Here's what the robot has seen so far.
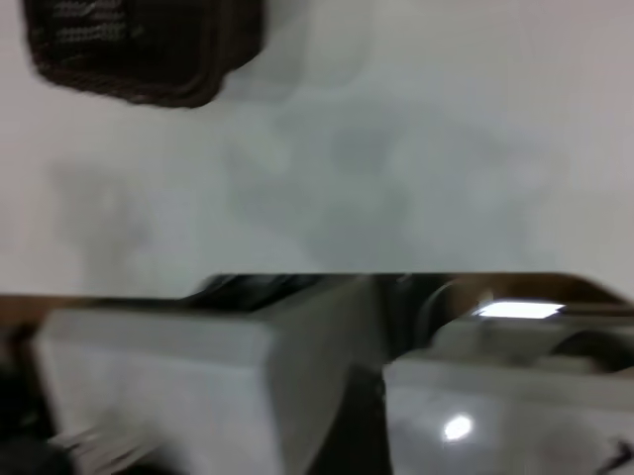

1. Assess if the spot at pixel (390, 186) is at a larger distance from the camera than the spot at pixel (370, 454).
Yes
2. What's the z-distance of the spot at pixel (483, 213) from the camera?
39.7 centimetres
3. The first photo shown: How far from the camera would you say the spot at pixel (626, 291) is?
35.5 centimetres
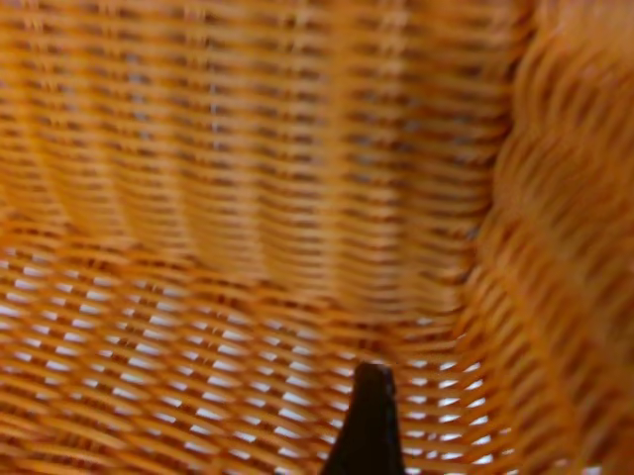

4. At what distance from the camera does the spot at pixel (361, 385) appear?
11.3 centimetres
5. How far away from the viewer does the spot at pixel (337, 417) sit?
17.9 centimetres
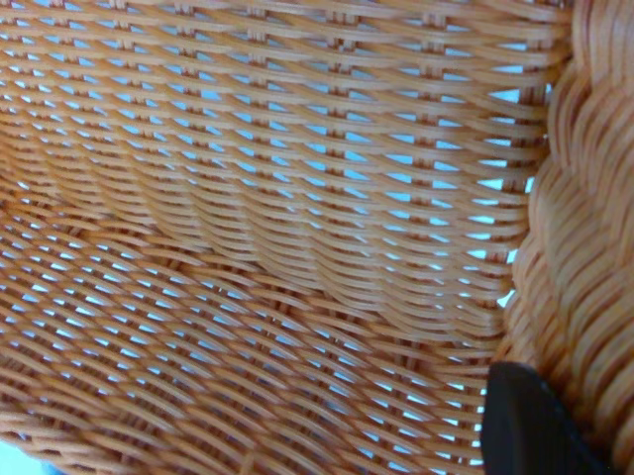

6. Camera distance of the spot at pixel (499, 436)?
10.8 centimetres
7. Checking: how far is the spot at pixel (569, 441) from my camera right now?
9.5 centimetres
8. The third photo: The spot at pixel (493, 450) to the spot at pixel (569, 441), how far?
2.1 centimetres
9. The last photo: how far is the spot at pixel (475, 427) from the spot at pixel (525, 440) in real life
13.6 centimetres
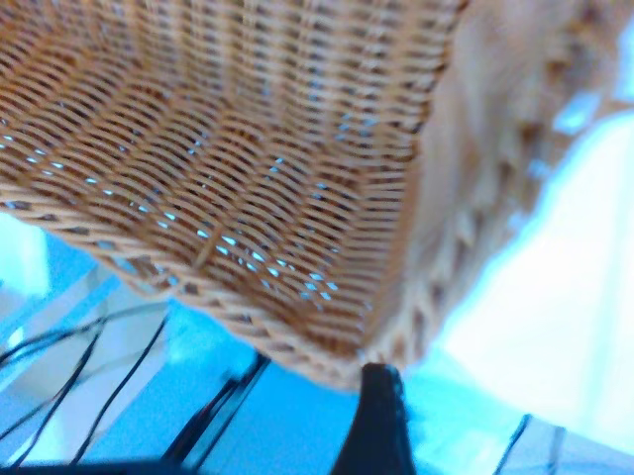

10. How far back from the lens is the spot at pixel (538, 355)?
36.3 centimetres
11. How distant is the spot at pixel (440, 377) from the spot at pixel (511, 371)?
4.6 centimetres
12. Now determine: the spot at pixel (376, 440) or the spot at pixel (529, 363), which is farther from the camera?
The spot at pixel (529, 363)
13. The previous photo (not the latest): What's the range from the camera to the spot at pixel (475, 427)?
22.2 centimetres
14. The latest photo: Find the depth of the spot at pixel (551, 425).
38.5 centimetres
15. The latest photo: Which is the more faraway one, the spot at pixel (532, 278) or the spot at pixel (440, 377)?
The spot at pixel (440, 377)
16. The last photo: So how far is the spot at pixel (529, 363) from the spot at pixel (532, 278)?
6.4 centimetres
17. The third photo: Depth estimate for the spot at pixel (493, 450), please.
11.3 centimetres
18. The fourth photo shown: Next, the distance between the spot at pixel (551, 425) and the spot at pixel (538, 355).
5.6 centimetres
